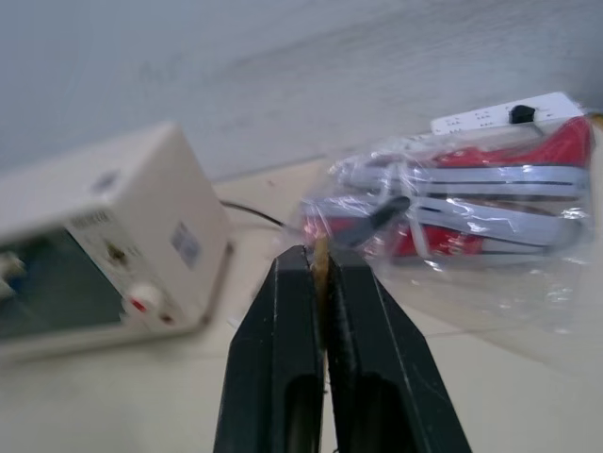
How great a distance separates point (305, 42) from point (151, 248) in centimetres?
39.9

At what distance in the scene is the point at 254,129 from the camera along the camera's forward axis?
2.176 ft

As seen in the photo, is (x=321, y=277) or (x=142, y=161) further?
(x=142, y=161)

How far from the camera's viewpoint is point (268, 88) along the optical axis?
2.021 feet

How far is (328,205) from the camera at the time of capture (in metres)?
0.419

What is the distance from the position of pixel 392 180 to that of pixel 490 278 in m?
0.133

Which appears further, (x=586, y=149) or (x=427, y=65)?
(x=427, y=65)

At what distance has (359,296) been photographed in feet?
0.235

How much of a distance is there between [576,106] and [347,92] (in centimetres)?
31.4

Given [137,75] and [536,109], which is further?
[137,75]

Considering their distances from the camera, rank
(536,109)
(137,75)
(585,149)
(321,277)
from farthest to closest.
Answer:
(137,75), (536,109), (585,149), (321,277)

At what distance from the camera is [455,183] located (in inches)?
14.14

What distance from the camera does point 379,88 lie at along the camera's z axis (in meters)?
0.593

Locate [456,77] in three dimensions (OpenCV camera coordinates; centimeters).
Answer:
(24.5, -22.7, 56.6)

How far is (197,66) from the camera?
60.6cm

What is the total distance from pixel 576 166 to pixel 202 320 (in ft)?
1.350

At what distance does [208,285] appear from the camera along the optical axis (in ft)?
1.444

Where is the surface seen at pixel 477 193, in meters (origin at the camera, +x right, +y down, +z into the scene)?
(0.170, -0.030, 0.349)

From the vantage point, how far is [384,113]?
0.617 m

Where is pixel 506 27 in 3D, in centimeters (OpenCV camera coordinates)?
(29.3, -27.7, 51.6)

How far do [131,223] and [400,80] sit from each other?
1.497 ft

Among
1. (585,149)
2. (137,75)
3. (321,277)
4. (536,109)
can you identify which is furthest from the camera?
(137,75)

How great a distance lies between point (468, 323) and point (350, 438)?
12.10 inches
